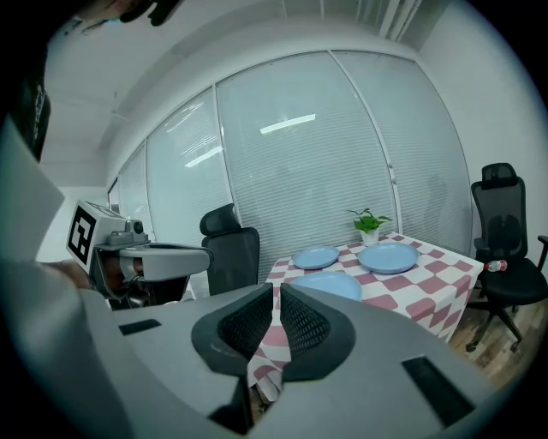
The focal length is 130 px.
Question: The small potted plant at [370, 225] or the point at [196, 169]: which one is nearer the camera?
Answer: small potted plant at [370, 225]

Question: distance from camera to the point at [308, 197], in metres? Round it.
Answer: 0.81

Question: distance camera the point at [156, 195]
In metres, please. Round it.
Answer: 1.04

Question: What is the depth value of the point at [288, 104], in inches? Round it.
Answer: 30

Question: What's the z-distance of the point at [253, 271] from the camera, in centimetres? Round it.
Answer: 68

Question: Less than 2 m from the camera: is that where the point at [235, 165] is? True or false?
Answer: true

